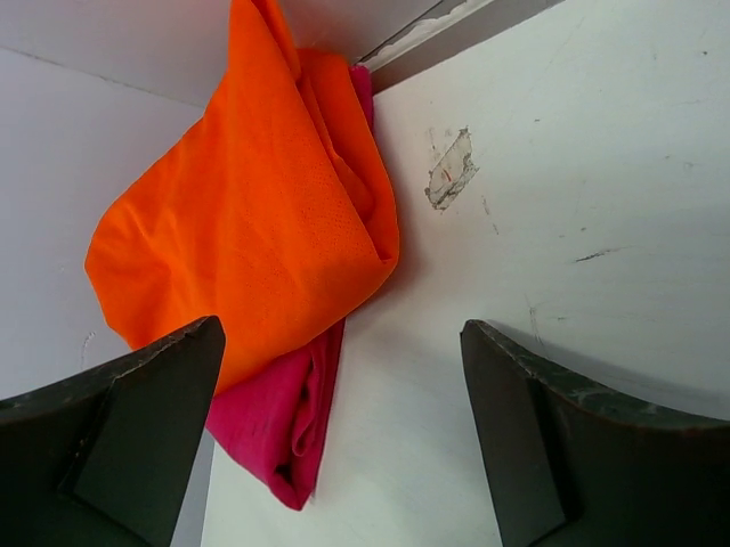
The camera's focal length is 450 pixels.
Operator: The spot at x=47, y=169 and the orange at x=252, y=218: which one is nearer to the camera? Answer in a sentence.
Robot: Looking at the spot at x=47, y=169 and the orange at x=252, y=218, the camera sits closer to the orange at x=252, y=218.
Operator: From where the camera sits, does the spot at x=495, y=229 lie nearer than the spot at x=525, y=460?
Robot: No.
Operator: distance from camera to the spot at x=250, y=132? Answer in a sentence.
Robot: The range from the camera to the spot at x=250, y=132 is 20.4 cm.
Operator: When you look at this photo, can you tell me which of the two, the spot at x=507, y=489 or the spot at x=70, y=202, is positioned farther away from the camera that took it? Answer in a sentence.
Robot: When the spot at x=507, y=489 and the spot at x=70, y=202 are compared by camera distance, the farther is the spot at x=70, y=202.
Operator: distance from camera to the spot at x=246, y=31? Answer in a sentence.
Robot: The distance from the camera to the spot at x=246, y=31 is 21.4 cm.
